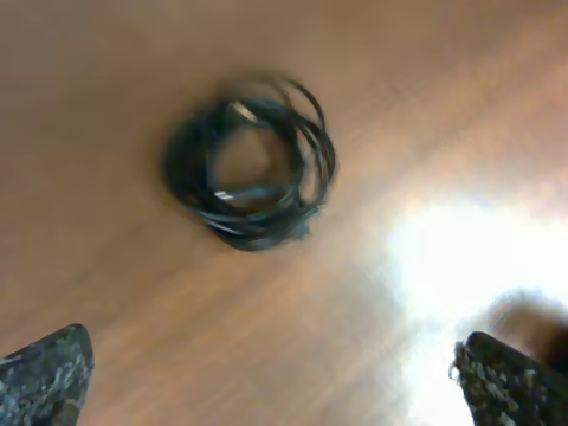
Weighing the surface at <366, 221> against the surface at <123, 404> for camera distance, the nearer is the surface at <123, 404>.
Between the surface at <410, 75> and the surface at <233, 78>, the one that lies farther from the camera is the surface at <410, 75>.
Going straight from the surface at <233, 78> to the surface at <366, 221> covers 19.9 cm.
